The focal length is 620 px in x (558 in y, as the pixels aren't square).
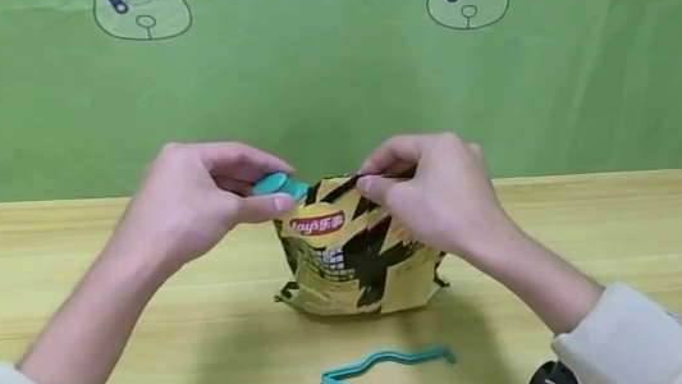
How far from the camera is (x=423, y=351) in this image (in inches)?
22.08

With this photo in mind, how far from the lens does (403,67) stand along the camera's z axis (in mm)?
652

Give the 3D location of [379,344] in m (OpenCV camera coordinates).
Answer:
(0.036, 0.154, 0.578)

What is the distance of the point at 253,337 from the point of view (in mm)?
589

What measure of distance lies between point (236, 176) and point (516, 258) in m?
0.211

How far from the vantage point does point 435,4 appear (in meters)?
0.600

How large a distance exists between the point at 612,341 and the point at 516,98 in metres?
0.430

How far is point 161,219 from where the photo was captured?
381 mm

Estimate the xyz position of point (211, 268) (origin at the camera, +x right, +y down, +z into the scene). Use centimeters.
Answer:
(-13.4, 8.8, 67.5)

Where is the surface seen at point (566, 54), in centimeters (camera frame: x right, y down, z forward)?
(24.7, -16.8, 64.9)

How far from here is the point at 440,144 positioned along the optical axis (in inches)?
16.17

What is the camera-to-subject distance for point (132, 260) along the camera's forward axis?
1.203ft

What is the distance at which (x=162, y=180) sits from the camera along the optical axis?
0.400m

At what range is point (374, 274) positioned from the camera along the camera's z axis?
1.746 ft

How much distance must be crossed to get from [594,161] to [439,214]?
1.537ft
